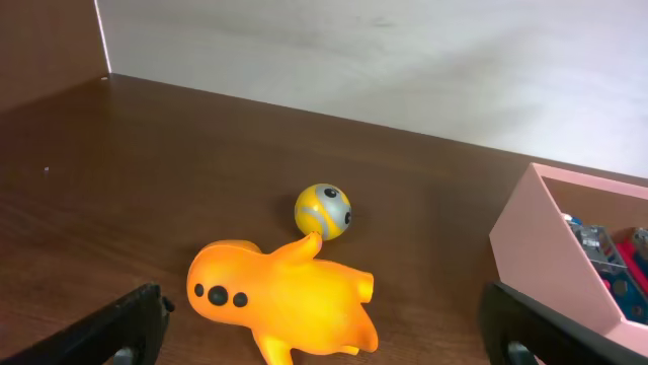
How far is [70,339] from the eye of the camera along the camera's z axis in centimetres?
6.3

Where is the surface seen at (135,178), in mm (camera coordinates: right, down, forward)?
(-226, -5, 387)

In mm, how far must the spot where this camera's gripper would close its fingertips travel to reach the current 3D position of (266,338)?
149

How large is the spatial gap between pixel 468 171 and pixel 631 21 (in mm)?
303

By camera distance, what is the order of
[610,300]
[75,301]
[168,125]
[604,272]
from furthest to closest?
[168,125] → [604,272] → [75,301] → [610,300]

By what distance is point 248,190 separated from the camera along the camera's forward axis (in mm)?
398

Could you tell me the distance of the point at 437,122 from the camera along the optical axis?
1.926 ft

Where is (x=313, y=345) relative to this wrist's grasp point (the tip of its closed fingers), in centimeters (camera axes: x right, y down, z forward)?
(-0.7, 7.4, 12.3)

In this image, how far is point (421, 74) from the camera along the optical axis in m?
0.551

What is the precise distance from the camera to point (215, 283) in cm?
21.9

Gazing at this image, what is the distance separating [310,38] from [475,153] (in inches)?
13.49

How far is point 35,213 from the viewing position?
323 millimetres

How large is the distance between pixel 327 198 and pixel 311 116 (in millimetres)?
324

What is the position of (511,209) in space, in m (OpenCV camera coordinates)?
(0.194, 0.027, 0.342)

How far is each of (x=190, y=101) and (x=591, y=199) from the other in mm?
593

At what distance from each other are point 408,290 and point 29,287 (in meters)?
0.315

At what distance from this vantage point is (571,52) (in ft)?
1.621

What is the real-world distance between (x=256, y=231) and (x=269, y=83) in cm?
35.5

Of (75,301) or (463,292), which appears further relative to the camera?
(463,292)

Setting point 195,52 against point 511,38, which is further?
point 195,52

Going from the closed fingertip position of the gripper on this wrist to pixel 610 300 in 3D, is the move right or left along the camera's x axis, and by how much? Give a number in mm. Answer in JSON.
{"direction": "right", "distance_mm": 163}

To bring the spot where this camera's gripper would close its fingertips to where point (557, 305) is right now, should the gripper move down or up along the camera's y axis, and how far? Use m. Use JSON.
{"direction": "down", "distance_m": 0.052}

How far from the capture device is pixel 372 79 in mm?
569

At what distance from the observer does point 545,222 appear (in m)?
0.271

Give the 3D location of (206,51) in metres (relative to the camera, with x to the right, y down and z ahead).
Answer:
(-0.218, -0.241, 0.596)

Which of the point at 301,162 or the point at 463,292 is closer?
the point at 463,292

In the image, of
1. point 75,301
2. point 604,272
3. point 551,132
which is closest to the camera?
point 75,301
